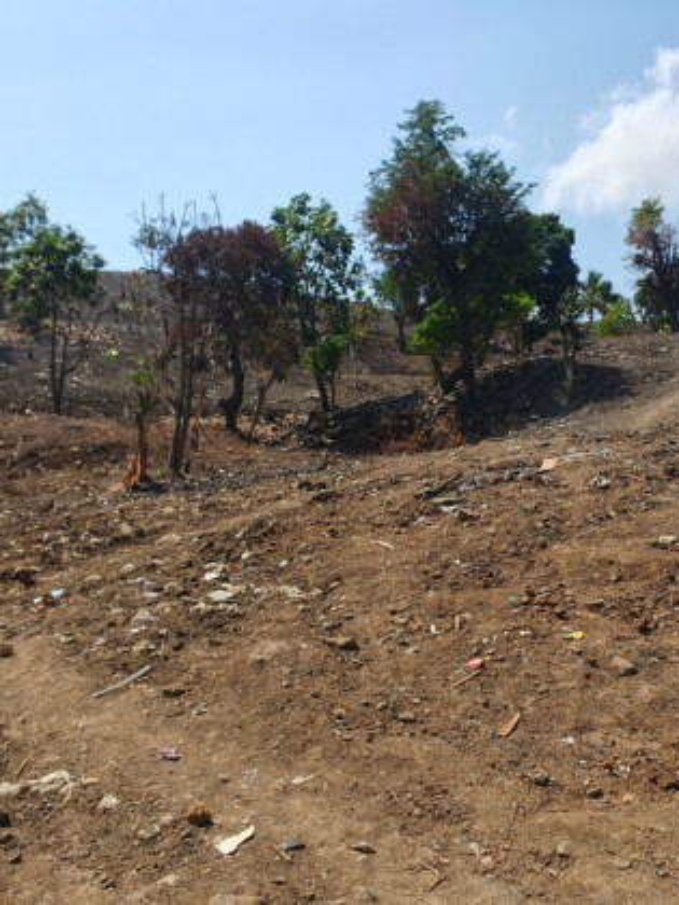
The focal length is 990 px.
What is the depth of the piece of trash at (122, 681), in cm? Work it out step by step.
Edge pixels: (92, 698), (153, 665)
Real size ≈ 37.7 cm
Apparent size = √((153 - 92)² + (698 - 665)²) = 69 px
Distance = focal length × real size / apparent size = 990 × 37.7 / 69 = 540.9 cm
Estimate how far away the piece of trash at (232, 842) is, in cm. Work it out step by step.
Edge pixels: (215, 850), (255, 831)
Real size ≈ 17.2 cm
Apparent size = √((255 - 215)² + (850 - 831)²) = 44 px
Distance = focal length × real size / apparent size = 990 × 17.2 / 44 = 387.0 cm
